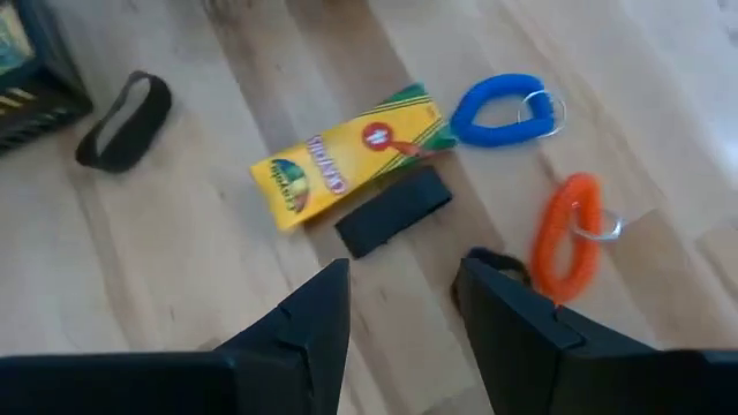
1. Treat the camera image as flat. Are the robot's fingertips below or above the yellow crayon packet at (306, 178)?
The robot's fingertips appear below the yellow crayon packet at (306, 178) in the camera image.
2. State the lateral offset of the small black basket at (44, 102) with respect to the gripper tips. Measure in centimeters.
Close to 16.8 centimeters left.
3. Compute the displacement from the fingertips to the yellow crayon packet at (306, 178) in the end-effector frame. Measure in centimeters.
To get to the yellow crayon packet: 4.4 centimeters left, 0.7 centimeters up and 7.2 centimeters forward.
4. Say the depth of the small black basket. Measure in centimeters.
The depth is 17.4 centimeters.
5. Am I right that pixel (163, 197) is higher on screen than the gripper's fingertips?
Yes.
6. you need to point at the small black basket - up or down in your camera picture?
The answer is up.
